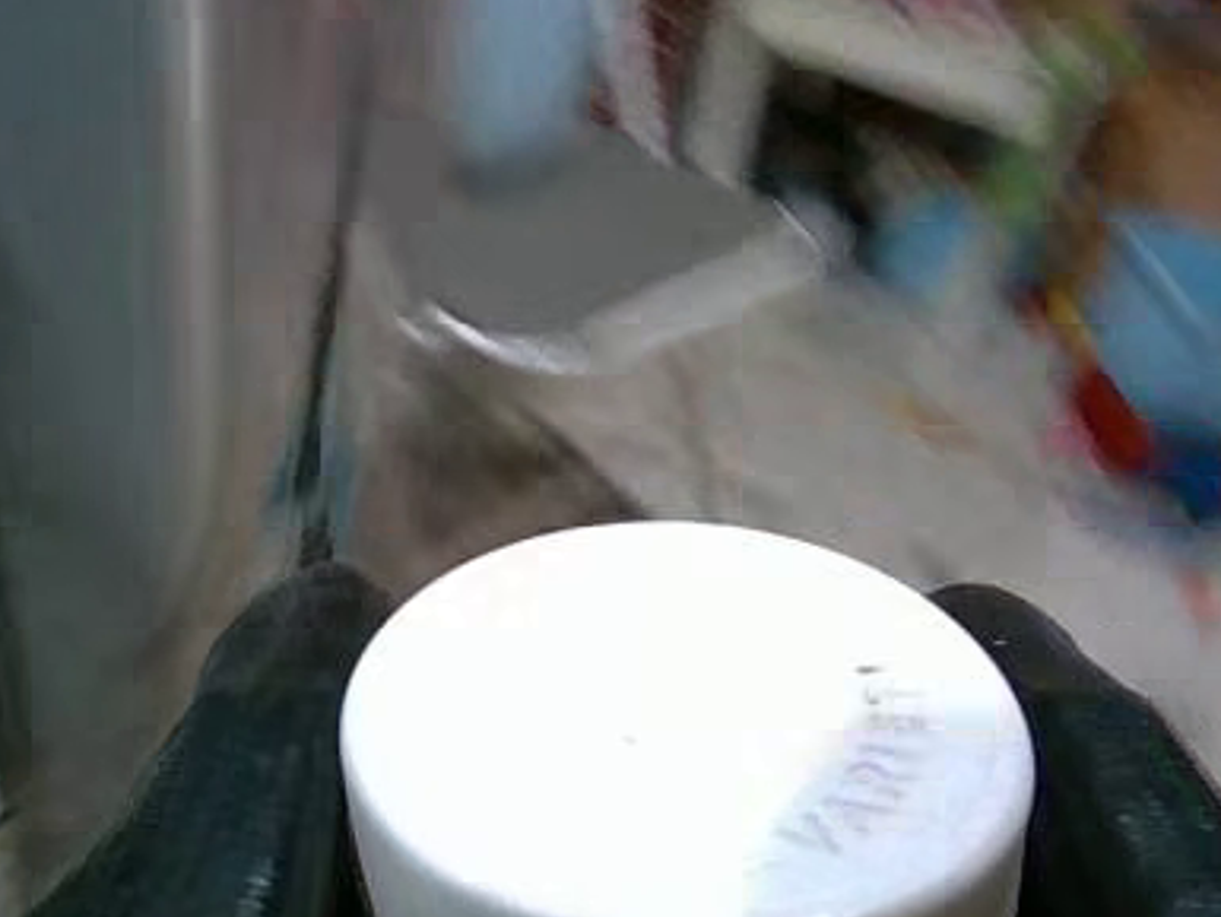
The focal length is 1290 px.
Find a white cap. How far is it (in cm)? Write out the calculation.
Location: (689, 785)
Endpoints: (363, 858), (1019, 858)
Size in pixels = 1019 - 363 = 656 px
Actual size ~ 3.2 cm
Distance = focal length * actual size / size in pixels = 1290 * 3.2 / 656 = 6.3 cm
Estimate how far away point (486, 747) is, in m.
0.065
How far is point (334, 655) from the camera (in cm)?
7.2
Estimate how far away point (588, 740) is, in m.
0.066
